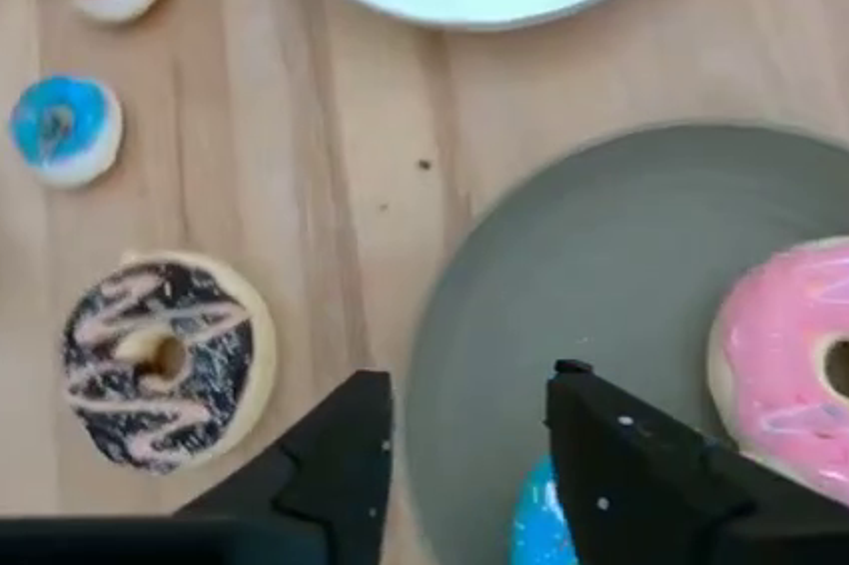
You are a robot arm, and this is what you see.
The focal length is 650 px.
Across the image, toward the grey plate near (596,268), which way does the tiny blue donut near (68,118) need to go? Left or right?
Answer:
Right
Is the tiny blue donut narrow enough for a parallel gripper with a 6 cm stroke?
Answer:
Yes
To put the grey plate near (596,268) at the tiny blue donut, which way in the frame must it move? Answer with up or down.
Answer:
Up
